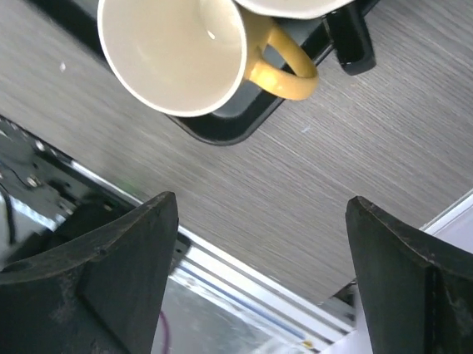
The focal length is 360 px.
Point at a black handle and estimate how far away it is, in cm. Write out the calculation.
Location: (344, 23)
Opposite edges: (334, 46), (368, 33)
Span in pixels = √((368 − 334)² + (46 − 33)²) = 36 px
True span ≈ 1.6 cm
Distance = focal length × true span / span in pixels = 360 × 1.6 / 36 = 16.0 cm
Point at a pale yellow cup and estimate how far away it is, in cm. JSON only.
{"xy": [185, 41], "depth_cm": 23.8}
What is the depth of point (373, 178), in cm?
31.5
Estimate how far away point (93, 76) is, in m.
0.324
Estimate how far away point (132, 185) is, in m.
0.384
